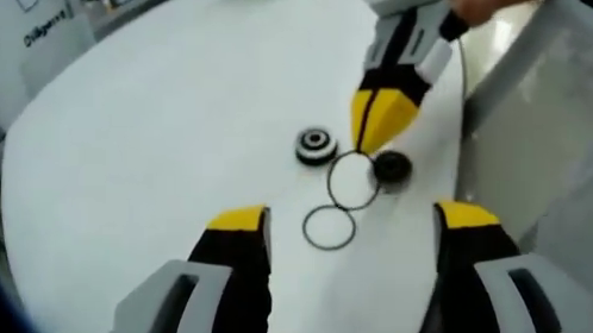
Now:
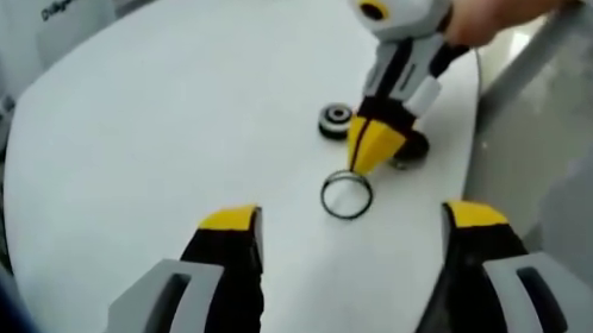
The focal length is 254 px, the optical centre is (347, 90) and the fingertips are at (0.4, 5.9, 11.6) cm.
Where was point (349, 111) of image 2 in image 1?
[327, 134]
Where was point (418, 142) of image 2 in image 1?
[400, 163]
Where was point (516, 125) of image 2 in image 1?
[504, 127]
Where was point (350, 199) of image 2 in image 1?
[335, 228]
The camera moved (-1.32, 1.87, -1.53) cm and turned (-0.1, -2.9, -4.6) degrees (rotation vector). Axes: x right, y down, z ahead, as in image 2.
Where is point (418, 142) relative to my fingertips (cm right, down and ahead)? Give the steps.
In image 1: (400, 163)
Lens distortion: small
Without the rotation = (400, 163) rotated by (0.1, 2.9, 4.6) degrees = (407, 168)
Parallax in y = 168 - 142 = 26 px
Pixels from centre = 168 - 90 = 78 px
Depth = (focal length * move down - pixels from centre * move ahead) / parallax = (254 * 1.87 - 78 * (-1.53)) / 26 = (474.98 - (-119.34)) / 26 = 594.32 / 26 = 22.9 cm
Right of the camera ≈ 6.7 cm
Down from the camera ≈ 4.9 cm
Offset = (right, down, depth) - fingertips = (6.7, 4.9, 22.9) - (0.4, 5.9, 11.6) = (6.3, -1.0, 11.3) cm
Between the fingers? no
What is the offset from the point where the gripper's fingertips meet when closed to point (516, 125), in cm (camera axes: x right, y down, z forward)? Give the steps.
In image 1: (504, 127)
Lens distortion: too large to triangulate
Depth by eye ≈ 26.7 cm
Right of the camera ≈ 21.3 cm
Down from the camera ≈ 4.4 cm
Offset = (right, down, depth) - fingertips = (21.3, 4.4, 26.7) - (0.4, 5.9, 11.6) = (20.9, -1.5, 15.1) cm
Between the fingers? no
